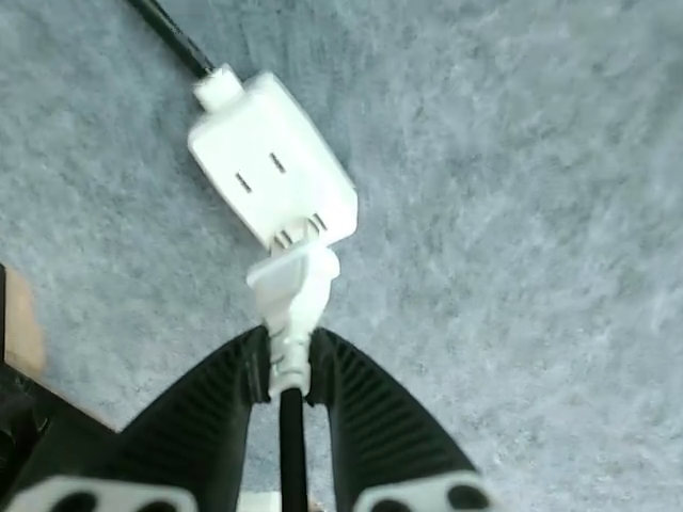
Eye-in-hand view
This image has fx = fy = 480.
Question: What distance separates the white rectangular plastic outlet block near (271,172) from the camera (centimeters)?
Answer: It's roughly 14 centimeters from the lens.

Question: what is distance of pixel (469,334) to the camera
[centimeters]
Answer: I'd say 20 centimeters.

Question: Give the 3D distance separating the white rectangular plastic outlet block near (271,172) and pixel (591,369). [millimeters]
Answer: It comes to 163 millimeters.

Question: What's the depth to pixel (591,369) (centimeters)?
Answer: I'd say 21 centimeters.

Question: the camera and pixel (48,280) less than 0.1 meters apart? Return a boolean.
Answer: False

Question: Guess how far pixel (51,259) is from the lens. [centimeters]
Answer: Approximately 19 centimeters.

